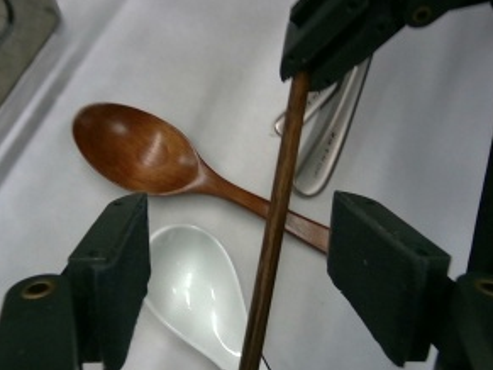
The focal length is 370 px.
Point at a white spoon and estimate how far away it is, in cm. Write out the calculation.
Location: (193, 299)
Opposite edges: (191, 345), (204, 231)
Span in pixels = sqrt((204 - 191)^2 + (345 - 231)^2) = 115 px
Real span ≈ 5.1 cm
Depth = focal length * real span / span in pixels = 370 * 5.1 / 115 = 16.4 cm
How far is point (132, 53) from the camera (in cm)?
21.4
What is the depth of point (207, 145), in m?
0.20
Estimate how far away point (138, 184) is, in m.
0.18
